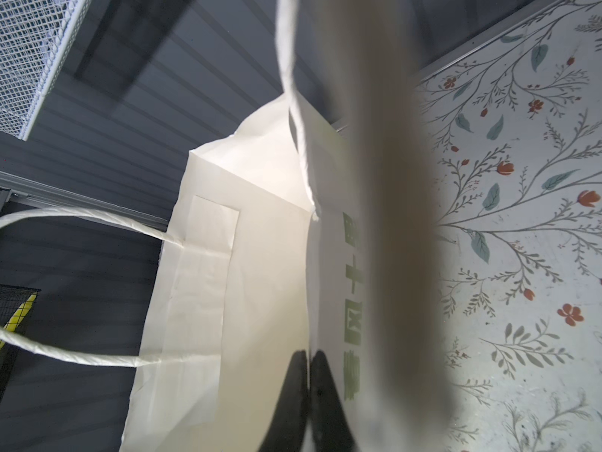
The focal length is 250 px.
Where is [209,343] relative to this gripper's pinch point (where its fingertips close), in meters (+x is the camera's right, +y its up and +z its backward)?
(-0.069, -0.032, -0.094)

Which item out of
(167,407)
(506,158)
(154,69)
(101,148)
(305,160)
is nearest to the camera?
(305,160)

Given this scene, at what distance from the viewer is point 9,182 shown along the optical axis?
2.034 ft

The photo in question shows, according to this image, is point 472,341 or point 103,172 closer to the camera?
point 472,341

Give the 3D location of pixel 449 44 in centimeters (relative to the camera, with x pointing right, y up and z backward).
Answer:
(22.7, 26.0, -37.3)

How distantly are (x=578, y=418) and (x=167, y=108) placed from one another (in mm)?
646

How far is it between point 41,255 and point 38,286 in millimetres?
72

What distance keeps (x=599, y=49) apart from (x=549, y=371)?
31.3 centimetres

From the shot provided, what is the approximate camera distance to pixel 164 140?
1.773 ft

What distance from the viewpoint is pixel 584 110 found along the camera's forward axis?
9.84 inches

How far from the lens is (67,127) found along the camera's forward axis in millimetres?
497

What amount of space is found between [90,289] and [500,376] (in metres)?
0.901

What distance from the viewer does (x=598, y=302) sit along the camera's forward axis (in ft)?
0.709

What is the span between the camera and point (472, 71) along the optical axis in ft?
1.098

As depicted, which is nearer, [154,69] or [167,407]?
[167,407]

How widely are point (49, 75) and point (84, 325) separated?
651 mm

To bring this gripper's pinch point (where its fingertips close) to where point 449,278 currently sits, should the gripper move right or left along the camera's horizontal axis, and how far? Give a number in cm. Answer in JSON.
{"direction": "right", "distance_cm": 17.3}

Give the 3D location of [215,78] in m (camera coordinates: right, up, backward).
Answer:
(-0.138, 0.226, -0.415)

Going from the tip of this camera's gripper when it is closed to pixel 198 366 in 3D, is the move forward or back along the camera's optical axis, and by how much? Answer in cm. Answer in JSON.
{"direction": "forward", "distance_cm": 8.4}

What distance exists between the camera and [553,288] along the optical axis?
0.236 meters

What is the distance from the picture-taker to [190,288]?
19.6 cm

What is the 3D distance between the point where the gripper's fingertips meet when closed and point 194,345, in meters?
0.122

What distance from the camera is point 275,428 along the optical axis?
2.46 inches

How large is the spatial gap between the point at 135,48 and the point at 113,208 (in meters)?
0.556

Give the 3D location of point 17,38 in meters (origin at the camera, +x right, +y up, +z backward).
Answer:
(-0.262, 0.163, -0.241)

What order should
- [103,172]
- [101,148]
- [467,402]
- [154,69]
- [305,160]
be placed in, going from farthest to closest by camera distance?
[103,172] → [101,148] → [154,69] → [467,402] → [305,160]

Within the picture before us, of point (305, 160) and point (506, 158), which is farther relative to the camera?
point (506, 158)
